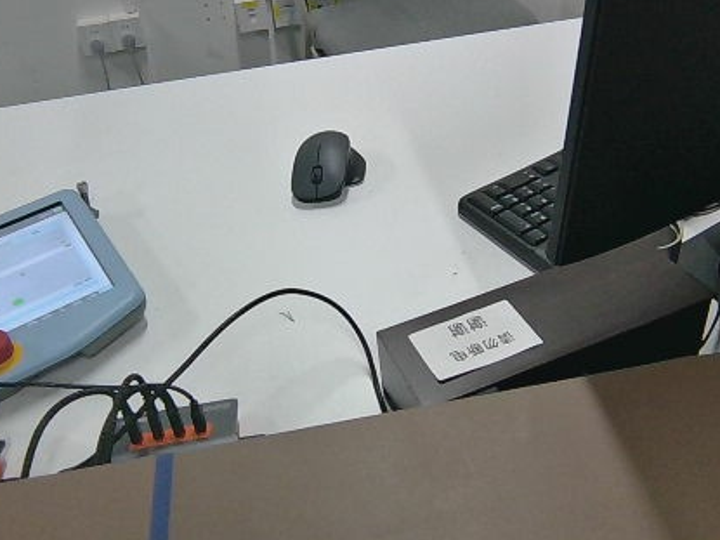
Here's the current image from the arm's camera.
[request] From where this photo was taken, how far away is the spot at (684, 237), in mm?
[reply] 712 millimetres
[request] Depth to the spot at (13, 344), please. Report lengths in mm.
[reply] 633 millimetres
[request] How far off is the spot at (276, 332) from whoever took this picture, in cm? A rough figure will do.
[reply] 68 centimetres
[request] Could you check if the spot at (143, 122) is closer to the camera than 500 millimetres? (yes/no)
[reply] no
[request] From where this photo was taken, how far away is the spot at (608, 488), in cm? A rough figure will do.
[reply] 42 centimetres
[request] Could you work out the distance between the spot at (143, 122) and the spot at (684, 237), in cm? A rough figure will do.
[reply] 62 centimetres
